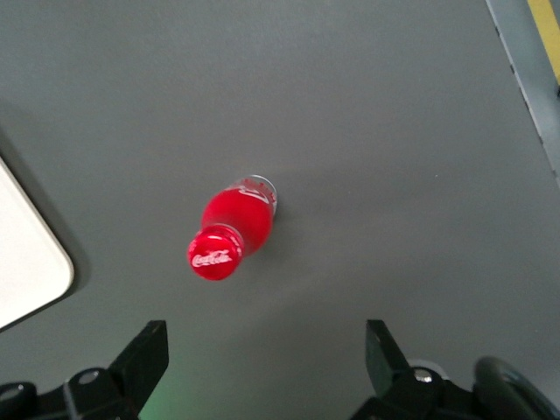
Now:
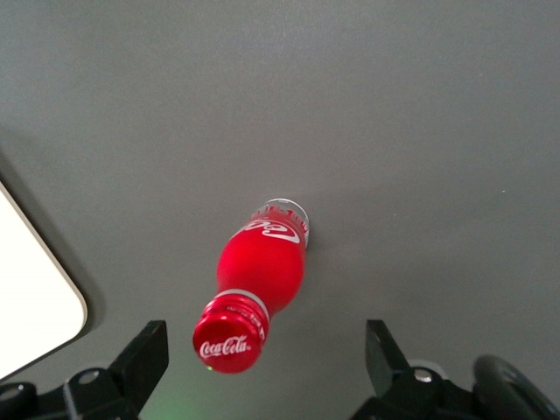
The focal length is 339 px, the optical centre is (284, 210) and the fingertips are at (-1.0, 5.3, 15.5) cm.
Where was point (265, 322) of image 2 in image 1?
[241, 246]
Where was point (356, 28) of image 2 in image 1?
[322, 34]
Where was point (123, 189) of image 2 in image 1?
[113, 161]
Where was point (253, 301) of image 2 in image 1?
[233, 231]
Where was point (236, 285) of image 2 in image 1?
[221, 221]
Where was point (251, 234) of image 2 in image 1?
[230, 192]
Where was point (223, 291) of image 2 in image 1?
[210, 224]
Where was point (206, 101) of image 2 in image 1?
[192, 87]
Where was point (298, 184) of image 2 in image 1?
[269, 163]
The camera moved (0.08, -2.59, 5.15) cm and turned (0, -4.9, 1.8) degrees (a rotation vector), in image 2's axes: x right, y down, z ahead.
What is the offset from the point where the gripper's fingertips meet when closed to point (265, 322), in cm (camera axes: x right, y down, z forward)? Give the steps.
Match in image 1: (241, 246)
Lens distortion: small
Corrected for the turn = (241, 246) rotated by (0, 4.9, -1.8) degrees = (271, 247)
Disparity in y = 247 - 322 = -75 px
Pixels from centre = 247 - 210 = 37 px
Depth = (focal length * move down - pixels from centre * move ahead) / disparity = (339 * (-2.59) - 37 * 5.15) / (-75) = (-878.01 - 190.55) / (-75) = -1068.56 / (-75) = 14.2 cm
Right of the camera = (x - centre x) * depth / focal length = (265 - 284) * 14.2 / 339 = -0.8 cm
Down from the camera = (y - centre y) * depth / focal length = (322 - 210) * 14.2 / 339 = 4.7 cm
From the fingertips = (right, down, depth) - fingertips = (-0.8, 4.7, 14.2) - (-1.0, 5.3, 15.5) = (0.2, -0.6, -1.3) cm
Between the fingers? yes
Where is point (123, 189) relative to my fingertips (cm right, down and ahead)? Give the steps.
Match in image 1: (113, 161)
Lens distortion: small
Corrected for the turn = (113, 161) rotated by (0, 4.9, -1.8) degrees = (147, 168)
Disparity in x = 147 - 123 = 24 px
Pixels from centre = 147 - 284 = -137 px
Depth = (focal length * move right - pixels from centre * move ahead) / disparity = (339 * 0.08 - (-137) * 5.15) / 24 = (27.12 - (-705.55)) / 24 = 732.67 / 24 = 30.5 cm
Right of the camera = (x - centre x) * depth / focal length = (123 - 284) * 30.5 / 339 = -14.5 cm
Down from the camera = (y - centre y) * depth / focal length = (189 - 210) * 30.5 / 339 = -1.9 cm
From the fingertips = (right, down, depth) - fingertips = (-14.5, -1.9, 30.5) - (-1.0, 5.3, 15.5) = (-13.5, -7.2, 15.0) cm
Between the fingers? no
